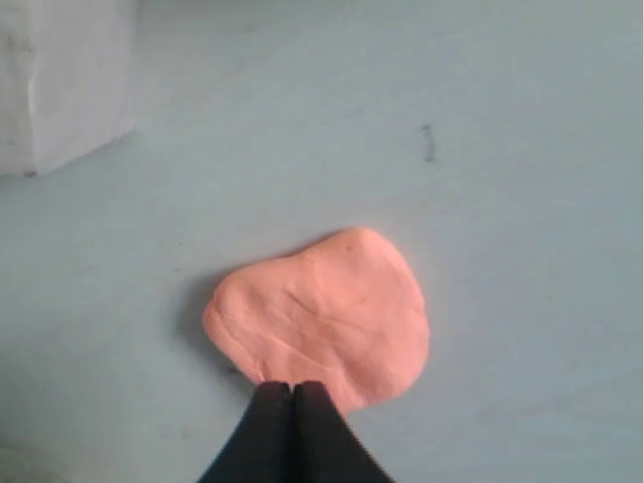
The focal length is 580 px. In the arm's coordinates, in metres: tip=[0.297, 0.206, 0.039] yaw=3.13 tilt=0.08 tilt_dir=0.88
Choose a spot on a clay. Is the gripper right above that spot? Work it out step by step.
Clay: pixel (332, 314)
Where the gripper would land: (300, 305)
Gap right in the image ≈ 0.009 m
Gap up in the image ≈ -0.002 m
Image right, in the arm's axes = (cos(yaw), sin(yaw)) = (cos(3.13), sin(3.13)) = (-1.000, 0.012)
Image up, in the arm's axes = (-sin(yaw), cos(yaw)) = (-0.012, -1.000)
Move = gap right × image right + gap up × image up = 0.009 × (-1.000, 0.012) + (-0.002) × (-0.012, -1.000) = (-0.009, 0.002) m
Goal = tip + move = (0.297, 0.206) + (-0.009, 0.002) = (0.288, 0.208) m
Length of the move = √((-0.009)² + 0.002²) = 0.009 m
Lined up (within 0.02 m)? 0.009 < 0.02, so yes
